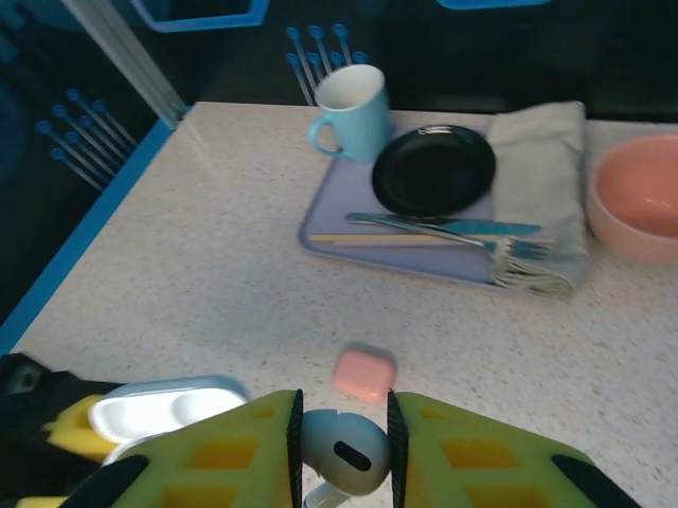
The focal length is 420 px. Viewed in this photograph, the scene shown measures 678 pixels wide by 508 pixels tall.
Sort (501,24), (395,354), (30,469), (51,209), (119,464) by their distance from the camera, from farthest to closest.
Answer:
1. (51,209)
2. (501,24)
3. (395,354)
4. (30,469)
5. (119,464)

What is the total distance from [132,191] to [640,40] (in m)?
0.72

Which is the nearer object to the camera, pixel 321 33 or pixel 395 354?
pixel 395 354

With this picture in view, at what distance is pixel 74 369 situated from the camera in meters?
0.54

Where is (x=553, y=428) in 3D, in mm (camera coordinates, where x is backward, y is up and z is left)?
(-349, -144, -181)

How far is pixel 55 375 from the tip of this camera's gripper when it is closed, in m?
0.17

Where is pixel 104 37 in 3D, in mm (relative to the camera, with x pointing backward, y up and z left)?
(-682, 367, 392)

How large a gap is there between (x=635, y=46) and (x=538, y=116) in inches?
4.20

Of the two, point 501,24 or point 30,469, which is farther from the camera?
point 501,24

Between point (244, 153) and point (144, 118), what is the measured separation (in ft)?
0.90

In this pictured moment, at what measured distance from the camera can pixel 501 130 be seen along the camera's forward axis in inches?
19.58

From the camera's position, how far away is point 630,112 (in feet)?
1.58

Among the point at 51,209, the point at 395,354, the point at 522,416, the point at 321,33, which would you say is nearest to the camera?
the point at 522,416

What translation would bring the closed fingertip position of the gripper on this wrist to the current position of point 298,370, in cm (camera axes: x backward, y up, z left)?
(-35.1, -8.6, 4.7)

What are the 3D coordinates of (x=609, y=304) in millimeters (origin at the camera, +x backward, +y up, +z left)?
(-387, -43, -253)

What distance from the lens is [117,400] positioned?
0.15 meters

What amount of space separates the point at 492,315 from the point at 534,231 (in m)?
0.10

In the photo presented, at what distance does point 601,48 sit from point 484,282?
0.28 metres

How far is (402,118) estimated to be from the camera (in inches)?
23.60

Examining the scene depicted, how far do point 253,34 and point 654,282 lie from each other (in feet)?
1.94

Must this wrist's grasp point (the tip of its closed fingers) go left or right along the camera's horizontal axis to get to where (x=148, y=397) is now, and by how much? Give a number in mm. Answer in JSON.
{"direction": "left", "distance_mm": 68}

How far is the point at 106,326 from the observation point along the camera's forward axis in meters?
0.56

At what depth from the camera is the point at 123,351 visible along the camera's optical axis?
0.53 m

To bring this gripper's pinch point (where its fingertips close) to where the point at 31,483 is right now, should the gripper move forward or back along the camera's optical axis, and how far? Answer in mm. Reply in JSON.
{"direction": "forward", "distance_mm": 75}

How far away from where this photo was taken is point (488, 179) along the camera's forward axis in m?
0.47

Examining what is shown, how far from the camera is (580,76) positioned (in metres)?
0.47
